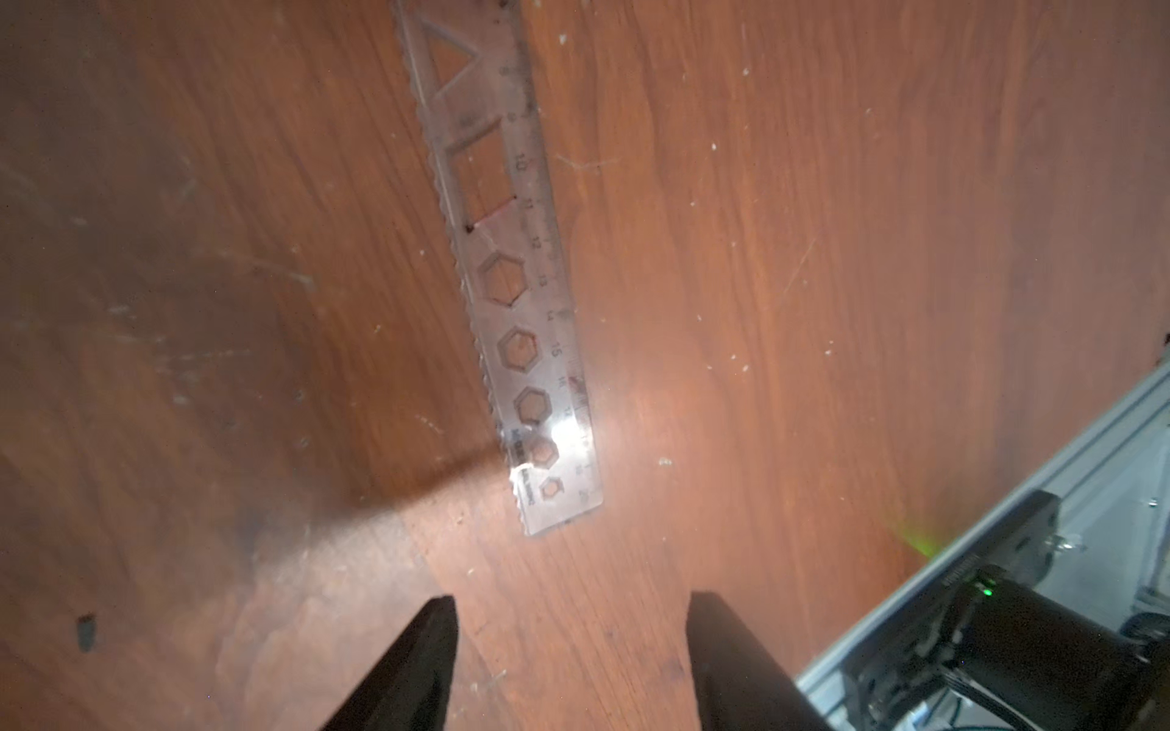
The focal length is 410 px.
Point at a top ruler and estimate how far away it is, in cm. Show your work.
Location: (506, 247)
Opposite edges: (458, 268), (561, 247)
Span in the image = √((561 - 458)² + (268 - 247)²) = 105 px
True span ≈ 3.1 cm
Depth = focal length · true span / span in the image = 410 · 3.1 / 105 = 12.1 cm
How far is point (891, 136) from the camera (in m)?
0.165
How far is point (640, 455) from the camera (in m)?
0.152
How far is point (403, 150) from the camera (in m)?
0.102
